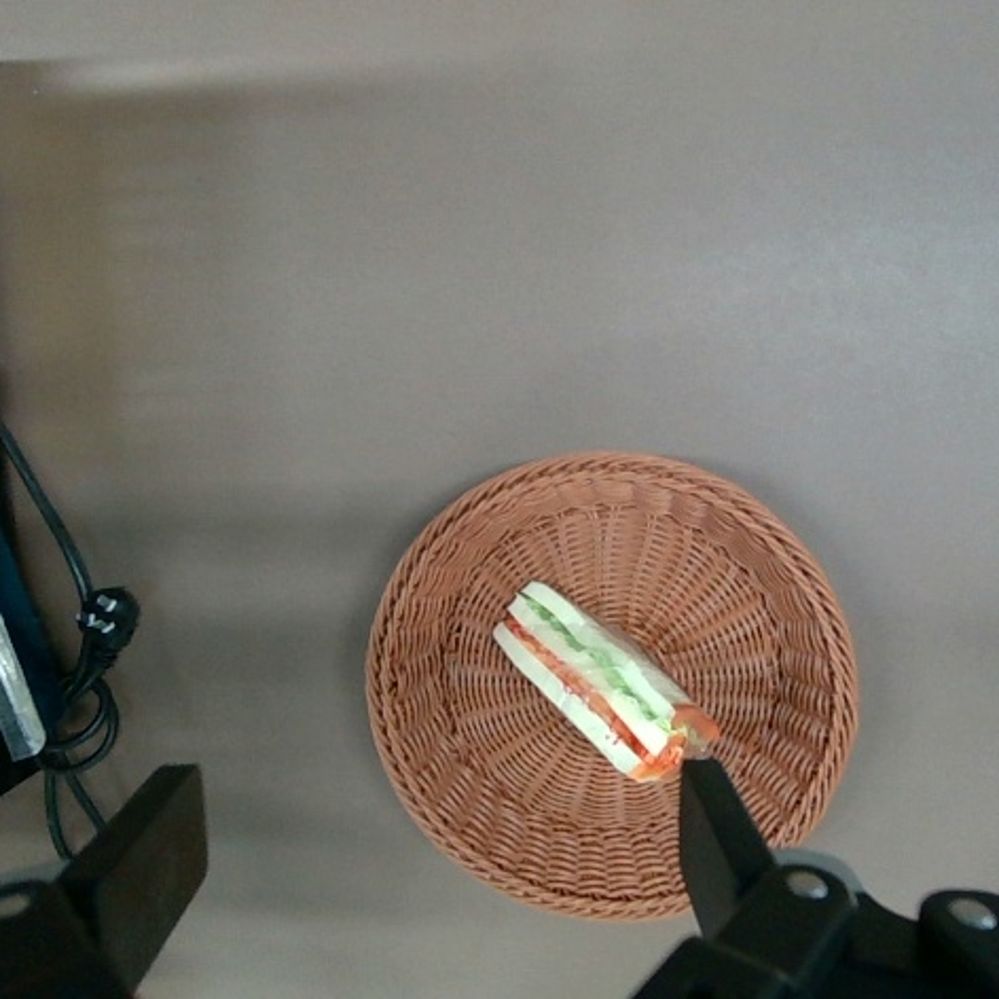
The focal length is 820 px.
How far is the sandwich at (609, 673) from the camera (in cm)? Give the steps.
True size ≈ 5.4 cm
Endpoints: (567, 716), (635, 647)
Size in pixels = √((635 - 567)² + (716 - 647)²) = 97 px
Depth = focal length · true size / size in pixels = 820 · 5.4 / 97 = 45.6 cm
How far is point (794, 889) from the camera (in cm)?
10.5
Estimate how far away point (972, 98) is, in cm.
47.7
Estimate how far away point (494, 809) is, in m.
0.54
